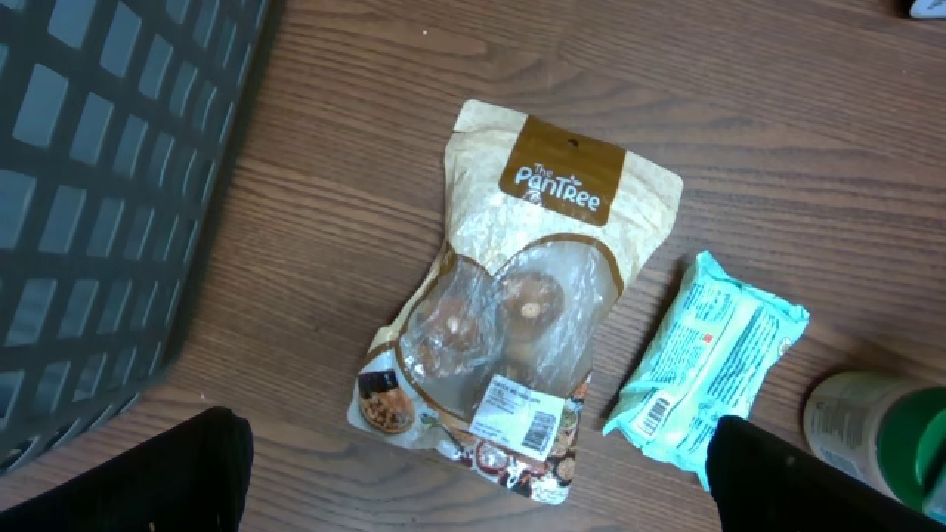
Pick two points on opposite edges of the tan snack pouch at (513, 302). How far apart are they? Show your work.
Actual size ≈ 21.8 cm
Endpoints: (452, 459), (579, 134)
Apparent size = √((579 - 452)² + (459 - 134)²) = 349 px
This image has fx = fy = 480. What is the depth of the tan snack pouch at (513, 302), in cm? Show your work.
Distance = focal length · actual size / apparent size = 480 · 21.8 / 349 = 30.0 cm
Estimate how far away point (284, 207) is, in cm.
32.2
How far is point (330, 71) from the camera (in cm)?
32.7
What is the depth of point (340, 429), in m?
0.314
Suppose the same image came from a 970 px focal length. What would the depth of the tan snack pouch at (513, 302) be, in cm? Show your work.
Distance = focal length · actual size / apparent size = 970 · 21.8 / 349 = 60.6 cm
